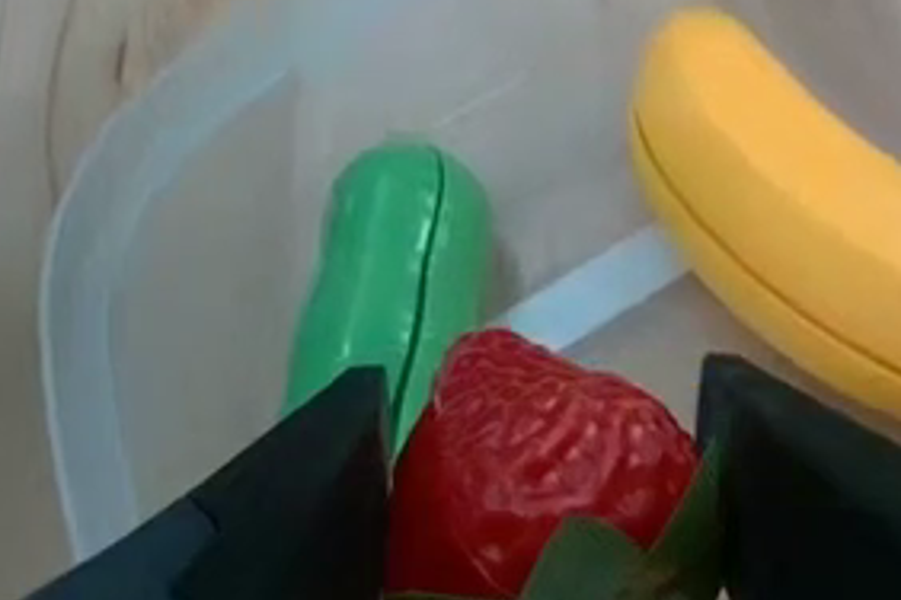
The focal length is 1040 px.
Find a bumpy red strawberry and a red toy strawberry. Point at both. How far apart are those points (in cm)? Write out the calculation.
Bumpy red strawberry: at (544, 445), depth ≈ 9.7 cm
Red toy strawberry: at (551, 556), depth ≈ 9.0 cm
Difference across the image ≈ 0.8 cm
Depth difference = 9.7 − 9.0 = 0.7 cm
Distance = √(difference across the image² + depth difference²) = √(0.8² + 0.7²) = 1.1 cm
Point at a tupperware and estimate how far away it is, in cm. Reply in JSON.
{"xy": [458, 39], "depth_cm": 23.8}
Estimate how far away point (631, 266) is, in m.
0.198
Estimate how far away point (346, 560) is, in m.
0.080
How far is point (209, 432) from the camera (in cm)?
21.1
